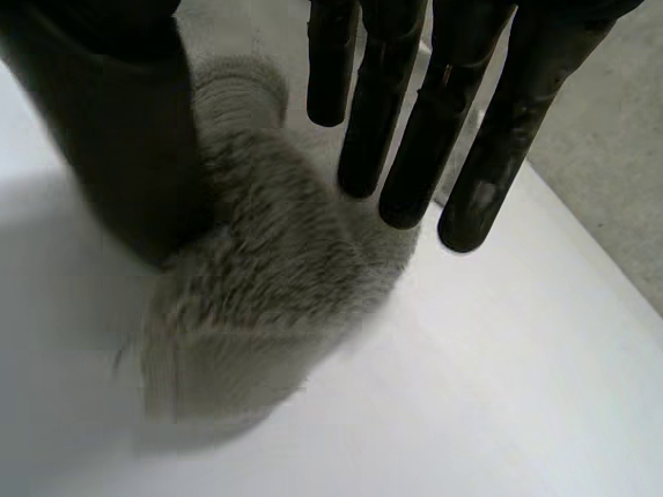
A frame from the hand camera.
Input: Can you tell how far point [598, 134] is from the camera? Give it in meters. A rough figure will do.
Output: 0.62 m.
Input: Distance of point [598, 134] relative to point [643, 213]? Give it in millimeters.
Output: 122 mm.
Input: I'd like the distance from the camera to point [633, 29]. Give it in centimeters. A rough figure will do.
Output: 57 cm.
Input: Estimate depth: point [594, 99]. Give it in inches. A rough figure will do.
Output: 24 in.
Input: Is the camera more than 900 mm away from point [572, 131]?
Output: No.
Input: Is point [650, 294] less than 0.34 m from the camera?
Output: No.
